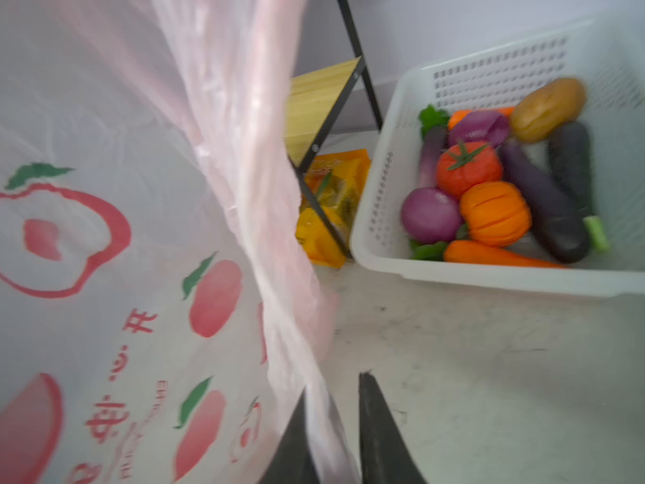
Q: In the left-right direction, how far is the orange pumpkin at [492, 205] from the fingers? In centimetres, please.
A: right: 16.2 centimetres
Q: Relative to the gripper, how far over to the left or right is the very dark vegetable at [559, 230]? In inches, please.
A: right: 8.5 inches
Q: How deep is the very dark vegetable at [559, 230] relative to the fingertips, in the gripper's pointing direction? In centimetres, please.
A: 17.0 centimetres
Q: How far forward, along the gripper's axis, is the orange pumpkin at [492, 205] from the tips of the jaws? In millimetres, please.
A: 198 millimetres
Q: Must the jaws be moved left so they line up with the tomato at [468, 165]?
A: no
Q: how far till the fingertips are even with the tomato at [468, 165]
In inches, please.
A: 10.3 inches
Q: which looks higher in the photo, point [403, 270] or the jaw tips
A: point [403, 270]
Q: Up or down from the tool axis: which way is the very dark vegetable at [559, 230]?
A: down
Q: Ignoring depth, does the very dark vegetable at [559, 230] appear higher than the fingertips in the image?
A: yes
